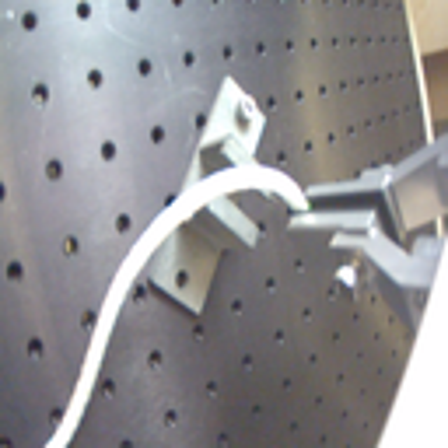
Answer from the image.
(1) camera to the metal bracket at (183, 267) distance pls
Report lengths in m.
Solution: 0.164
